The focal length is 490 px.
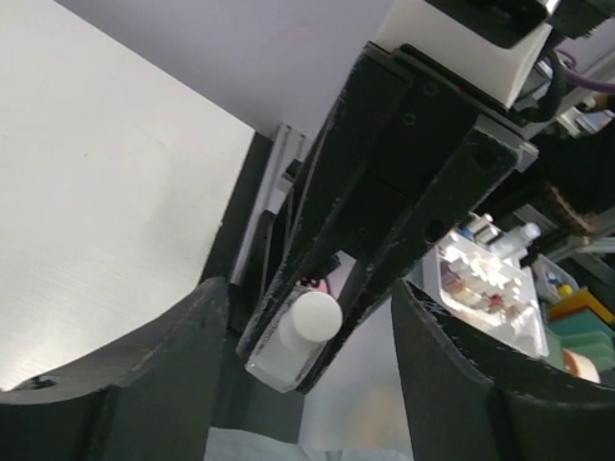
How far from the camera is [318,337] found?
161mm

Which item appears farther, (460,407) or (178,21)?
(178,21)

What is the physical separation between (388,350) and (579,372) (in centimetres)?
185.9

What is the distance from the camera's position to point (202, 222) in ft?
2.075

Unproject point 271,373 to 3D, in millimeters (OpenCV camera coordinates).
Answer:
(-13, 52, 179)

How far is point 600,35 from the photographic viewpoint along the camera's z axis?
0.692 meters

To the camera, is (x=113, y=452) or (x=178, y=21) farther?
(x=178, y=21)

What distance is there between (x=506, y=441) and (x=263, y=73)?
0.774 m

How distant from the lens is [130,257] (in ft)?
1.801

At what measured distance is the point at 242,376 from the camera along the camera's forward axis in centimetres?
54.7

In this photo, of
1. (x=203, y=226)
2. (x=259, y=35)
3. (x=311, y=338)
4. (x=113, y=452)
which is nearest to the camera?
(x=113, y=452)

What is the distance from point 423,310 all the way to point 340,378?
1.788 ft

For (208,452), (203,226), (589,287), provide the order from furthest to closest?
1. (589,287)
2. (203,226)
3. (208,452)

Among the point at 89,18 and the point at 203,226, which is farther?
the point at 89,18

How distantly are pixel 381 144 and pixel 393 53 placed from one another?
3.8cm

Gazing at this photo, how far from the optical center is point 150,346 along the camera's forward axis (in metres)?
0.093

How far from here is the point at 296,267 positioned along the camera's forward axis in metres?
0.193

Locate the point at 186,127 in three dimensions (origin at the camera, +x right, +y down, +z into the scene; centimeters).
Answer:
(-17.3, -14.7, 70.2)

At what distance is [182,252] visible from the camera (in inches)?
23.27

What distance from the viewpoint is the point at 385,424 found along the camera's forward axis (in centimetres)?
63.5

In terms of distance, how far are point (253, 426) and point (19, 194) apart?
346 mm

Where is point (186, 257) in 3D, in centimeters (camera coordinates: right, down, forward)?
(-14.6, 3.2, 59.2)

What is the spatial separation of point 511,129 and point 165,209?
0.496 m
